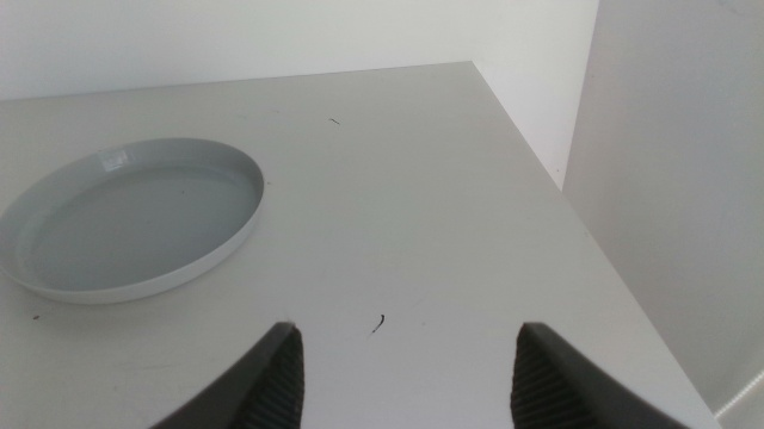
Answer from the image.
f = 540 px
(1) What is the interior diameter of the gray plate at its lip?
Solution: 17.6 centimeters
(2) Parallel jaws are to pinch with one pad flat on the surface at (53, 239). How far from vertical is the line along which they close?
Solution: 1°
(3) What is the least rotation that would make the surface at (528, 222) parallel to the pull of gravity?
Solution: 90°
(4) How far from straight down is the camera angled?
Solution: 52°
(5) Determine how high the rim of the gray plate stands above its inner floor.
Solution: 1.7 centimeters
